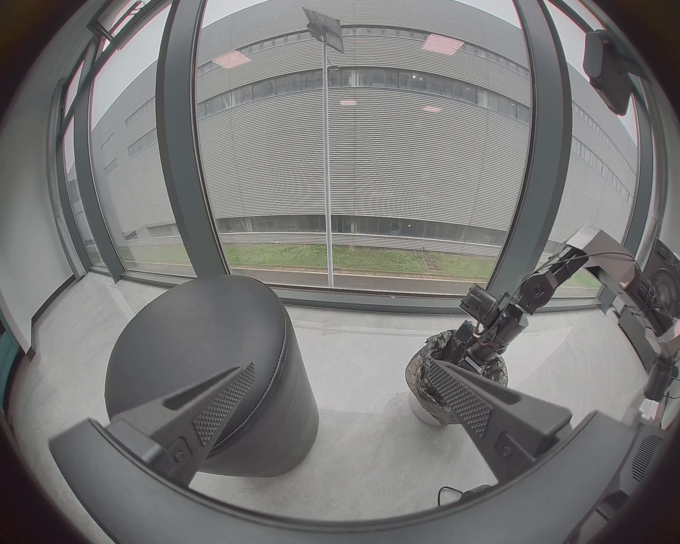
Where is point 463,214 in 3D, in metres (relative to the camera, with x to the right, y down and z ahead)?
(0.506, -0.240, 0.650)

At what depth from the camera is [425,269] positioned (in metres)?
0.806

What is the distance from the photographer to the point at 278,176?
659 mm

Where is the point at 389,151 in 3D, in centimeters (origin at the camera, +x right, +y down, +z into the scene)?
(17.6, -43.6, 56.9)

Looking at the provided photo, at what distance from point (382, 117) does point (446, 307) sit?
85.0 cm

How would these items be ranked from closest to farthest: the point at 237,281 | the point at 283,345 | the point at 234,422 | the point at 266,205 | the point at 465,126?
the point at 234,422, the point at 283,345, the point at 237,281, the point at 465,126, the point at 266,205

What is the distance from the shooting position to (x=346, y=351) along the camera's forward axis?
0.679m

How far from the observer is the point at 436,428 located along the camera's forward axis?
0.411 metres

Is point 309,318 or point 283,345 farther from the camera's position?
point 309,318

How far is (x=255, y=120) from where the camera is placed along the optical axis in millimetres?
539

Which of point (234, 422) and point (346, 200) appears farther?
point (346, 200)

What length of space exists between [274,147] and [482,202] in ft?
2.822

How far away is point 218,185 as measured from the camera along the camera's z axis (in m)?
0.689

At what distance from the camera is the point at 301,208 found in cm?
72.4

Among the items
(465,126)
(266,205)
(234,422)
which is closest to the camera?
(234,422)

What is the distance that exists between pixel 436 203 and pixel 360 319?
1.940ft

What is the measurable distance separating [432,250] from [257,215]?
0.794 m

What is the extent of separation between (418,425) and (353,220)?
762 millimetres

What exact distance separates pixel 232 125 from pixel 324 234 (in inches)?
24.26

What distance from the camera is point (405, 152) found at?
0.563 metres

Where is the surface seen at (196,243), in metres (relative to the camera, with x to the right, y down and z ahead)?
(-0.668, -0.138, 0.707)

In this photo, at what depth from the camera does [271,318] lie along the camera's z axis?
241mm

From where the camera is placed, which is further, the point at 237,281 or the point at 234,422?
the point at 237,281
